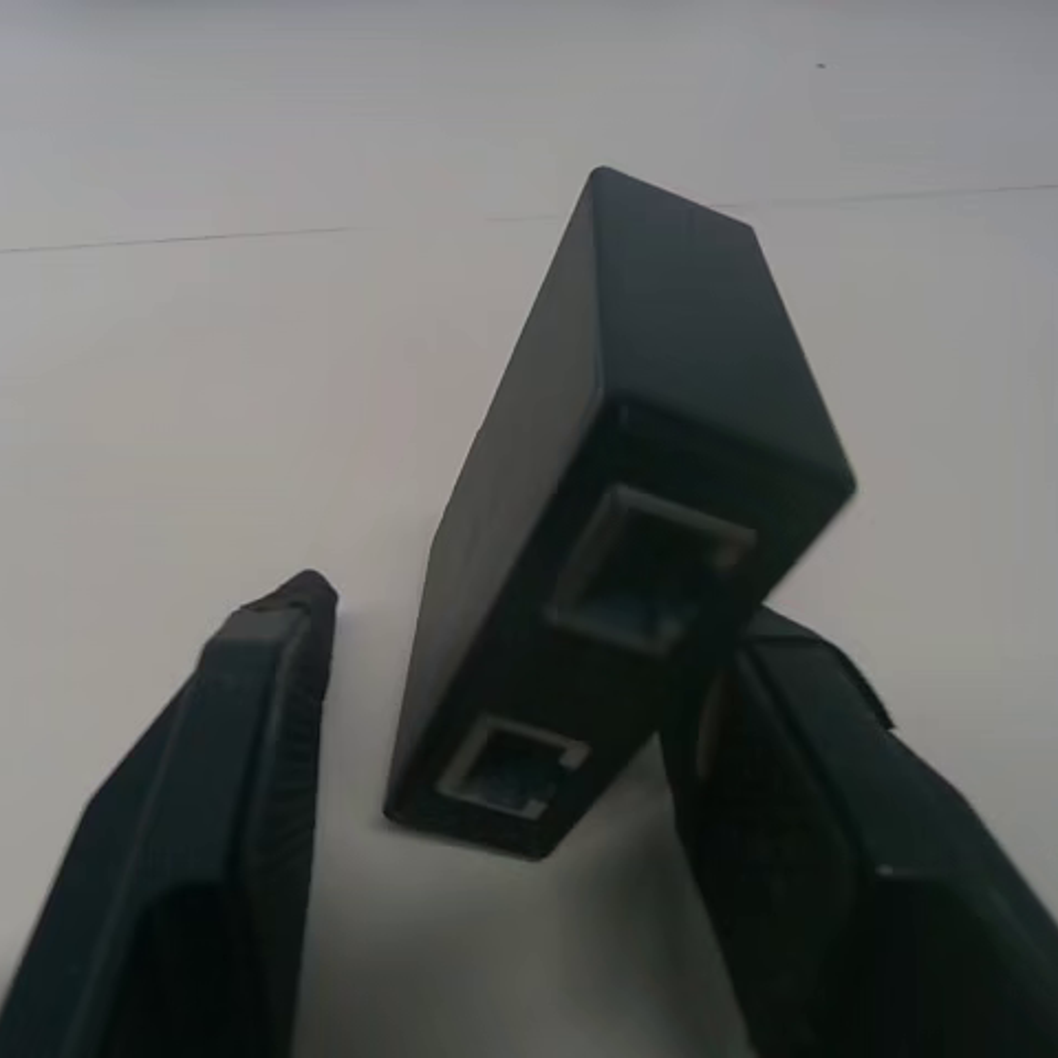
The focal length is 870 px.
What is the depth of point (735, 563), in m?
0.063
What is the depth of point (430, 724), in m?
0.080
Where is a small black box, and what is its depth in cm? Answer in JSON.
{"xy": [653, 468], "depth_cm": 6.0}
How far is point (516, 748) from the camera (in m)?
0.078
